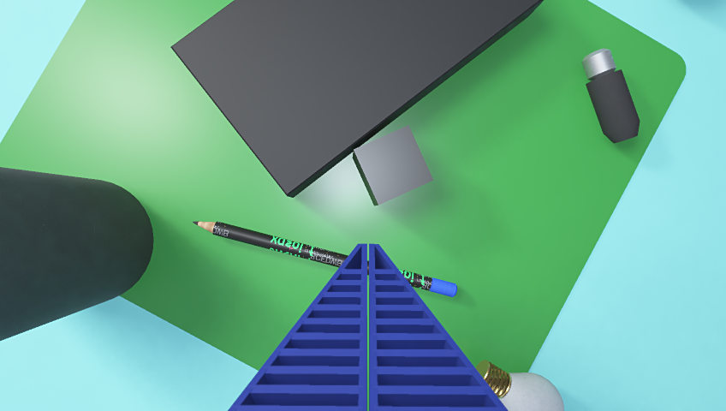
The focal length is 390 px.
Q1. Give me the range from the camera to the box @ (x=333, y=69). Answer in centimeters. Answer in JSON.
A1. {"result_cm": 19.0}

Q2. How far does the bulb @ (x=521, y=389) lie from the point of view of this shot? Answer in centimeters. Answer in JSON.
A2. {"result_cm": 19.4}

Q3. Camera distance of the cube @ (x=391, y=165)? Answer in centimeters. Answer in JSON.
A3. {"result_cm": 18.7}

